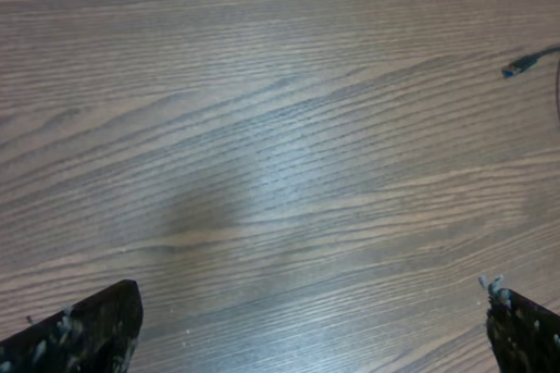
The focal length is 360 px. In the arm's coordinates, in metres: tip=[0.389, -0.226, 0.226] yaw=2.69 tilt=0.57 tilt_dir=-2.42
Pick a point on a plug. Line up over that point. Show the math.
Plug: pixel (513, 69)
Where the gripper would land: (258, 230)
Gap right in the image ≈ 0.273 m
Gap up in the image ≈ 0.173 m
Image right, in the arm's axes = (cos(yaw), sin(yaw)) = (cos(2.69), sin(2.69)) = (-0.900, 0.436)
Image up, in the arm's axes = (-sin(yaw), cos(yaw)) = (-0.436, -0.900)
Move = gap right · image right + gap up · image up = 0.273 · (-0.900, 0.436) + 0.173 · (-0.436, -0.900) = (-0.321, -0.037) m
New position = tip + move = (0.389, -0.226) + (-0.321, -0.037) = (0.068, -0.263) m
Distance to move = √((-0.321)² + (-0.037)²) = 0.323 m
Lined up before the move (within 0.02 m)? 0.323 ≥ 0.02, so no
